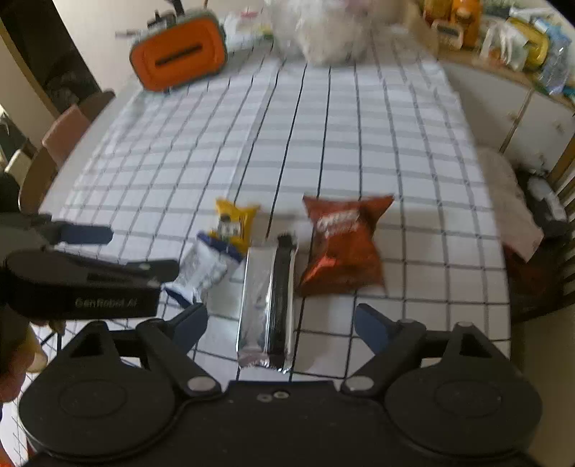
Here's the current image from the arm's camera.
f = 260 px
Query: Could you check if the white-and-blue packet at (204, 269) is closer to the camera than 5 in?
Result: no
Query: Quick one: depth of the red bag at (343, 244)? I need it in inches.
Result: 8.3 in
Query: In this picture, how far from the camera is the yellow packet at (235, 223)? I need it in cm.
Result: 26.4 cm
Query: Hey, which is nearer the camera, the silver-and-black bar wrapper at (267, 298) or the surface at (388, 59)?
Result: the silver-and-black bar wrapper at (267, 298)
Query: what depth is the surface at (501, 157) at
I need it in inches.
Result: 21.4 in
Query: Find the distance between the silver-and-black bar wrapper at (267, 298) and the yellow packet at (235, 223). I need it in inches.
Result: 3.3 in
